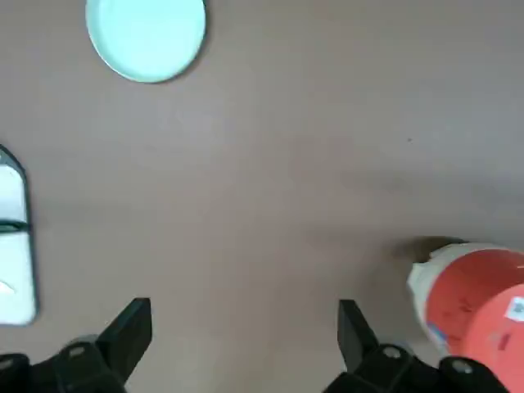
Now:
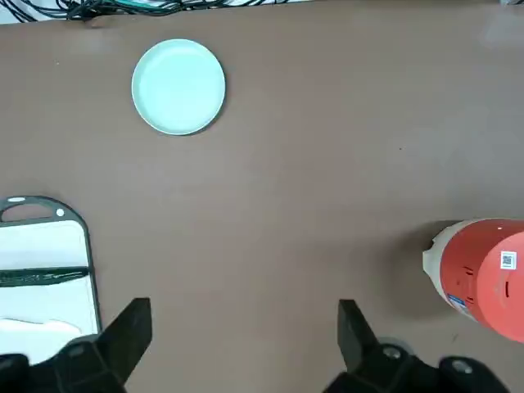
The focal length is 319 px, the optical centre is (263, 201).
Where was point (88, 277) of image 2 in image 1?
[23, 233]
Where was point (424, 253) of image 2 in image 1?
[415, 265]
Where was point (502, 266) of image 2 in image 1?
[508, 314]
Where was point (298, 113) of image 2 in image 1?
[293, 72]
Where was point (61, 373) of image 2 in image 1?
on the gripper
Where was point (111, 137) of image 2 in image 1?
[60, 70]
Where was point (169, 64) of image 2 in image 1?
out of view
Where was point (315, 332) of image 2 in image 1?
[275, 332]
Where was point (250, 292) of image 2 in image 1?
[207, 278]
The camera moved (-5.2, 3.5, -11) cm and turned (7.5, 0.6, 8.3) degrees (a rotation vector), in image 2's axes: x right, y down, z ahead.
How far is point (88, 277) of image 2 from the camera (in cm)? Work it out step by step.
In image 1: (23, 233)
Lens distortion: small
Without the rotation = (23, 233) rotated by (-7.5, -0.6, -8.3) degrees = (21, 313)
Parallax in x = 21 - 88 = -67 px
Pixels from centre = 21 - 263 = -242 px
Depth = (focal length * move right - pixels from centre * move ahead) / parallax = (319 * (-5.2) - (-242) * (-11)) / (-67) = (-1658.8 - 2662) / (-67) = -4320.8 / (-67) = 64.5 cm
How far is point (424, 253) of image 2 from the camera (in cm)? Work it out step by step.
In image 1: (415, 265)
Lens distortion: small
Without the rotation = (415, 265) rotated by (-7.5, -0.6, -8.3) degrees = (426, 286)
Parallax in y = 286 - 253 = 33 px
Pixels from centre = 286 - 201 = 85 px
Depth = (focal length * move down - pixels from centre * move ahead) / parallax = (319 * 3.5 - 85 * (-11)) / 33 = (1116.5 - (-935)) / 33 = 2051.5 / 33 = 62.2 cm
